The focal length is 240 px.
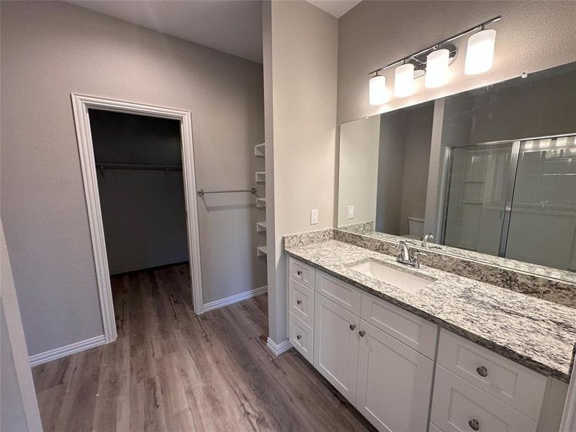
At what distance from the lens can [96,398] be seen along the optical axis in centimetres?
153

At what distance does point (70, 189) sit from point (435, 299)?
2463mm

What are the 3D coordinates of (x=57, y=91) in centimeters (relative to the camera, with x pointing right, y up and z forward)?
(-162, 88, 167)

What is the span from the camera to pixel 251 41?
6.97 ft

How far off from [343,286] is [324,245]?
0.57 meters

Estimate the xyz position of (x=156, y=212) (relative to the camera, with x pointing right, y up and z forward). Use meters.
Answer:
(-2.02, 0.06, 3.65)

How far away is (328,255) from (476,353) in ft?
3.02

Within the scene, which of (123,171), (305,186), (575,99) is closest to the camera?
(575,99)

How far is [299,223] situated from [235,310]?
134 centimetres

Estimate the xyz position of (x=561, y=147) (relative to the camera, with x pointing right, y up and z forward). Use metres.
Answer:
(1.17, 0.29, 1.01)

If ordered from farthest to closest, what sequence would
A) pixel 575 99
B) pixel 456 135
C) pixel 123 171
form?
1. pixel 123 171
2. pixel 456 135
3. pixel 575 99

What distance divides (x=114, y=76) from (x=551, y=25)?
2.61 meters

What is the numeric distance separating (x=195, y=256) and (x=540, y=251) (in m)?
2.46

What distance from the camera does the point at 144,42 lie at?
1928 millimetres

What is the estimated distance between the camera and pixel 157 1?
5.36 feet

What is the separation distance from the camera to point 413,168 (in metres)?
1.57

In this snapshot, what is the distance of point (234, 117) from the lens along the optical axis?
243 cm

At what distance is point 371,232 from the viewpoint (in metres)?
1.87

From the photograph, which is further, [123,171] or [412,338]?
[123,171]

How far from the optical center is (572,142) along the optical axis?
0.98m

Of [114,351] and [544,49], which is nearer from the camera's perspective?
[544,49]

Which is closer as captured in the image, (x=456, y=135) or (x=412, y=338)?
(x=412, y=338)

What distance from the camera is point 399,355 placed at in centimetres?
107
